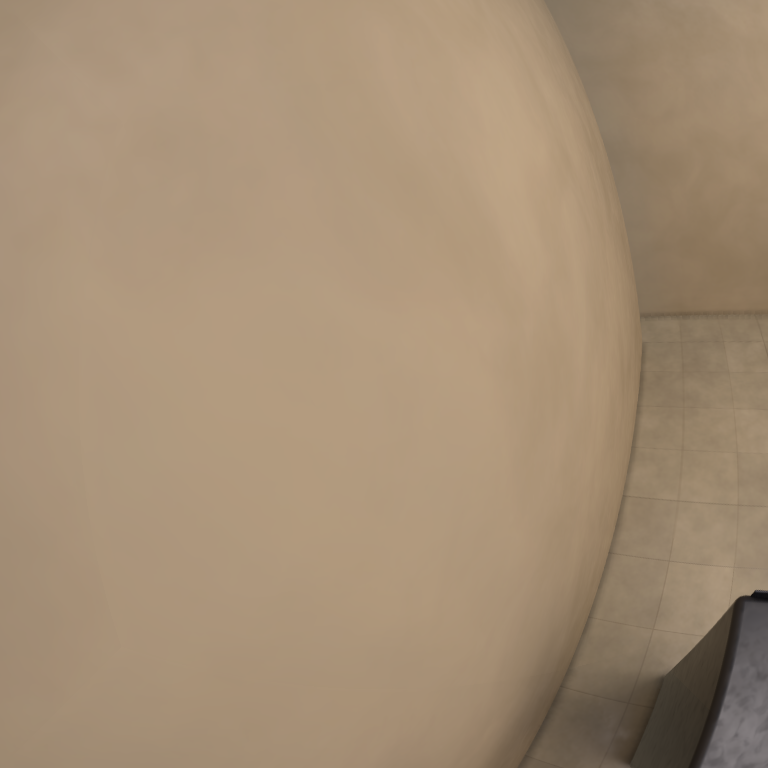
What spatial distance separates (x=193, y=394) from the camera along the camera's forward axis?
17.9cm

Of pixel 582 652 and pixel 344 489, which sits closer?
pixel 344 489

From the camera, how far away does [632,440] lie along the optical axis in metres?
1.714

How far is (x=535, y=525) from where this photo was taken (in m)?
0.554

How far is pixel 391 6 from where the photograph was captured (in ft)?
0.939

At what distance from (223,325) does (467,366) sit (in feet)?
0.817

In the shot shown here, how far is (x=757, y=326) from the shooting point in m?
1.694

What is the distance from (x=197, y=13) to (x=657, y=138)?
97.59 inches

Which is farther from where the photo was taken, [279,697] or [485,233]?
[485,233]

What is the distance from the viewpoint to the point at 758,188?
1295 millimetres

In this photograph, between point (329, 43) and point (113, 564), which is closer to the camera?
point (113, 564)

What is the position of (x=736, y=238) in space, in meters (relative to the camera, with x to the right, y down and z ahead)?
(2.182, -0.901, 1.581)

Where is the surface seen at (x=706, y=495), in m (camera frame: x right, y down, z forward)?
(1.442, 0.499, 1.268)

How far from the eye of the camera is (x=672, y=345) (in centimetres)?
202.0

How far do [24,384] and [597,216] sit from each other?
1337mm

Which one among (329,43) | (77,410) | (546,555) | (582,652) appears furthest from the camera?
(582,652)

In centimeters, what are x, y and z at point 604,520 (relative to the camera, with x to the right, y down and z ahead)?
(76.3, 47.2, 113.9)

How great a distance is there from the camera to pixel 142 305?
0.517 ft

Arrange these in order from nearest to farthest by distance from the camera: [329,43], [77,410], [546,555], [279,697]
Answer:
[77,410]
[279,697]
[329,43]
[546,555]

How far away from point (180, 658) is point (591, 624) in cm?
157.3

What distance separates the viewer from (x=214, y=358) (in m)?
0.188

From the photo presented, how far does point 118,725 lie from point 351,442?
245mm

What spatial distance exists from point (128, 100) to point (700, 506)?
2013 mm
